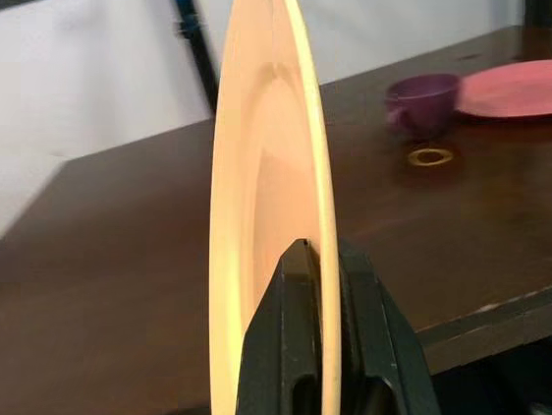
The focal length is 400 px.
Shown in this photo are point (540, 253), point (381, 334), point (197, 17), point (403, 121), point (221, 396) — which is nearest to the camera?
point (381, 334)

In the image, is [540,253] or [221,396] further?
[540,253]

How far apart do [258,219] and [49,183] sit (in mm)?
650

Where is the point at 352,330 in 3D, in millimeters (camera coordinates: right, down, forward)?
(14, 22, 71)

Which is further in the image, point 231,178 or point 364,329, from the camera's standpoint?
point 231,178

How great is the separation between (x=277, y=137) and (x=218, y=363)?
0.410ft

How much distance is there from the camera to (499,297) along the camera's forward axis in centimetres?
26.0

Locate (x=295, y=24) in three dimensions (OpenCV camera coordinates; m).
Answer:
(0.004, -0.038, 0.080)

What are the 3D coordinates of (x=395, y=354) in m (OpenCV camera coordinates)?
(0.020, 0.025, 0.068)

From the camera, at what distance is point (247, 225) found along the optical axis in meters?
0.205

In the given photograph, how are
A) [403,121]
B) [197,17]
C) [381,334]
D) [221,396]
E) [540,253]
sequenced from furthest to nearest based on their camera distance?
[197,17] → [403,121] → [540,253] → [221,396] → [381,334]

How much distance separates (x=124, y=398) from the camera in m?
0.271

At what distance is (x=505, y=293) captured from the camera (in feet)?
0.858

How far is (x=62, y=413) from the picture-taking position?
0.275 m

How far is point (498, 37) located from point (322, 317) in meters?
0.896

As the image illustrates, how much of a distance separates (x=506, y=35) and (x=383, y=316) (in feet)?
2.940

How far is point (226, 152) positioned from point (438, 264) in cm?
18.9

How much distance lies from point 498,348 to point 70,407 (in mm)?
298

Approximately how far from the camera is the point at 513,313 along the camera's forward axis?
0.259 m

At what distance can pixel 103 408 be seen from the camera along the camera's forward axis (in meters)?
0.270

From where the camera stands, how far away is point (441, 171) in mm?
404

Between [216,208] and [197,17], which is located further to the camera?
[197,17]

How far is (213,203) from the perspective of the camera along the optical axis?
0.729 feet
